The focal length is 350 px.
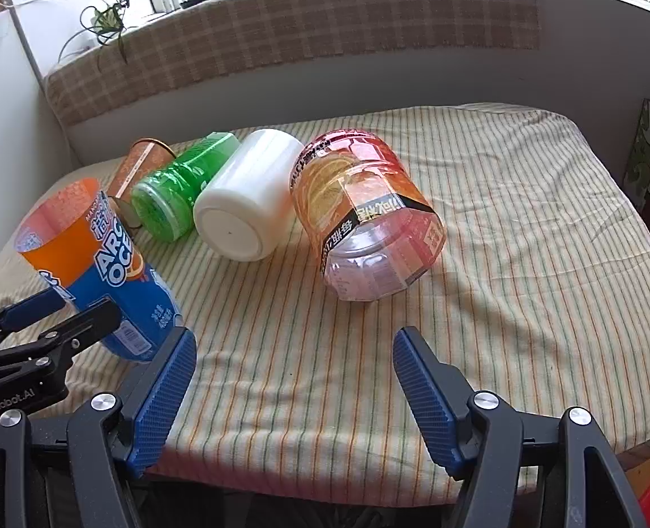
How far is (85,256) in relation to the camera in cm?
15.6

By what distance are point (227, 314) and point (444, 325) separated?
15.4 centimetres

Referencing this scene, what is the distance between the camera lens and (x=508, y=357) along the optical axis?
191 mm

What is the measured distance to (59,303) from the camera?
209 millimetres

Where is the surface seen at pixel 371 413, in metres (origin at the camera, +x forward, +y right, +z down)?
(0.186, 0.028, 0.085)

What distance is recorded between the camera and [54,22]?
45.7 centimetres

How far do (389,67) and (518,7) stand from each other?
0.813ft

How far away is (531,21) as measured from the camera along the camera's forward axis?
1.238 feet

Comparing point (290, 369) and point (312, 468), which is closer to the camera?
point (312, 468)

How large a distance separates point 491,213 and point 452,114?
7.53 inches

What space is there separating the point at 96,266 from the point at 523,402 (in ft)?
0.837

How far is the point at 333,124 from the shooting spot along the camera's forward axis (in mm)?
436

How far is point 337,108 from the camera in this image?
533mm

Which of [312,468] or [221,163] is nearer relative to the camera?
[312,468]

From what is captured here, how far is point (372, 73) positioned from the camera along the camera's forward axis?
1.599 ft

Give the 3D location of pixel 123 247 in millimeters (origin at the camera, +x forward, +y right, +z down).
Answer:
(183, -119, -9)

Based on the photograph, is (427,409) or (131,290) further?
(131,290)

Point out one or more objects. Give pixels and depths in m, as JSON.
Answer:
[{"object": "table", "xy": [500, 272], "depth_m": 0.233}, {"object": "plastic jar", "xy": [366, 227], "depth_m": 0.186}]
